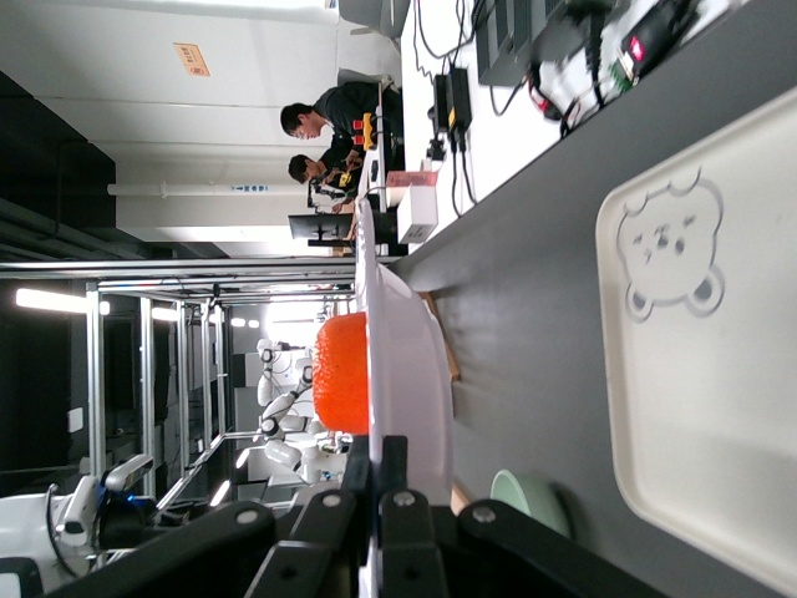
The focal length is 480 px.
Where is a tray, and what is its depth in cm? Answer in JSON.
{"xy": [722, 373], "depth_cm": 31.2}
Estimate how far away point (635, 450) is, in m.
0.401
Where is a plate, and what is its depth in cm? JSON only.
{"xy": [405, 361], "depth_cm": 18.1}
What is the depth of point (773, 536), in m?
0.279
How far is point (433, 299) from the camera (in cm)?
113.1
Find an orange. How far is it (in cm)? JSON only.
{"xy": [339, 373], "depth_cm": 21.8}
